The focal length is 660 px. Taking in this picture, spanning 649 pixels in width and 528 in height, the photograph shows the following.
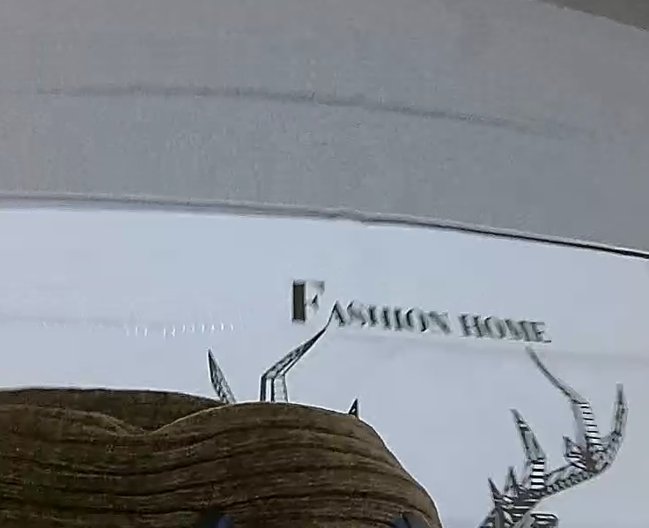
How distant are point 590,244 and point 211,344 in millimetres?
238

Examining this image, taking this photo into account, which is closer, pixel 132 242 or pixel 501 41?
pixel 132 242

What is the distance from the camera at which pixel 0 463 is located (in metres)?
0.124

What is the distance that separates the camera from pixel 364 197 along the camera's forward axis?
0.375 metres

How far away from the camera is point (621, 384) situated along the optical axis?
29.7cm

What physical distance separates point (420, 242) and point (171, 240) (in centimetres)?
13.1

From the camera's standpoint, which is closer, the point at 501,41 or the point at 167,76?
the point at 167,76

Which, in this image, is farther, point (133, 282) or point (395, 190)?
point (395, 190)

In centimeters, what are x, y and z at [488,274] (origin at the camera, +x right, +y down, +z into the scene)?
(8.6, 0.4, 34.2)

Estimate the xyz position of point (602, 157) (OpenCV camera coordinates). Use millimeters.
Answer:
(209, -87, 466)

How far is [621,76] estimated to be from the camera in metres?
0.611

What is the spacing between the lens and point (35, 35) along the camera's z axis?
19.11 inches

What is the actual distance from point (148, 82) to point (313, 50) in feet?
0.463

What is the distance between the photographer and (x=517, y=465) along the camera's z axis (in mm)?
253

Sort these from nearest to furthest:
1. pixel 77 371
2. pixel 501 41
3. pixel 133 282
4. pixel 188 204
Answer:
pixel 77 371
pixel 133 282
pixel 188 204
pixel 501 41

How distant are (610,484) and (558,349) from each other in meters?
0.076

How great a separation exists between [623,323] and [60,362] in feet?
0.930

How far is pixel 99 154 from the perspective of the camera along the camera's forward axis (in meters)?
0.372

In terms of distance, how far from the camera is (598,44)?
0.670m

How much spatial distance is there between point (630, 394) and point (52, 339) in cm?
27.1

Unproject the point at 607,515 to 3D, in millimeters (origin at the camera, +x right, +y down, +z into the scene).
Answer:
(118, 100, 240)

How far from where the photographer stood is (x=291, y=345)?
284 millimetres

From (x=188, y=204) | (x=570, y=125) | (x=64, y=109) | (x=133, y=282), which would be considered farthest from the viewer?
(x=570, y=125)
